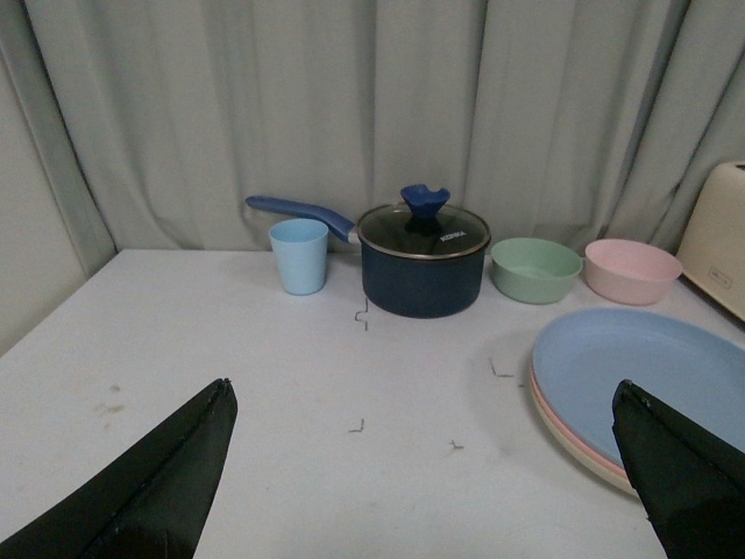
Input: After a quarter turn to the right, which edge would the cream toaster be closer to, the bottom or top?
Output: Bottom.
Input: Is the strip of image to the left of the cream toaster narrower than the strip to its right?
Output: No.
